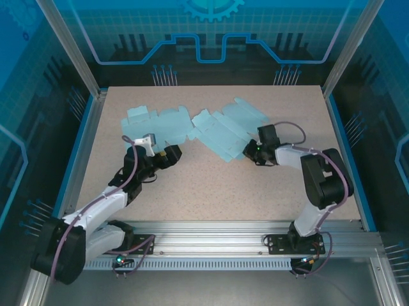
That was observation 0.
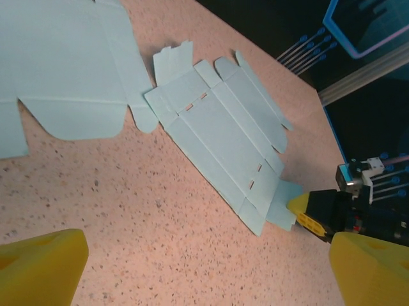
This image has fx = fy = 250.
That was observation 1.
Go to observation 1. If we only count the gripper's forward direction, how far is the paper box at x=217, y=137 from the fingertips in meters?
0.266
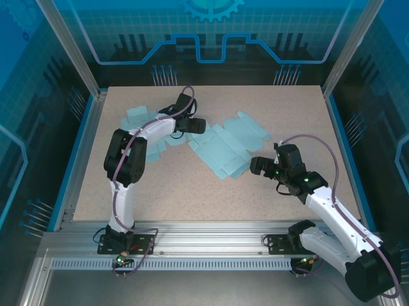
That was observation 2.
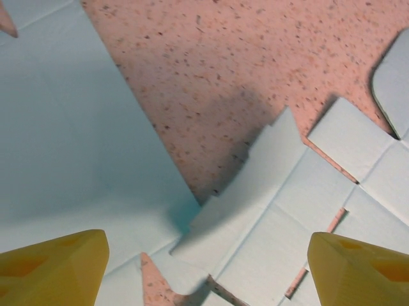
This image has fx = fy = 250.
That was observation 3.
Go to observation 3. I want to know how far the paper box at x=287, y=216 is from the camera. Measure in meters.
0.152
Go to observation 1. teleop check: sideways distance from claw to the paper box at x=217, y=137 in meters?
0.013 to the right
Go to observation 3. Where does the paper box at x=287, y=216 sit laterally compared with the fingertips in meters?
0.049 to the right
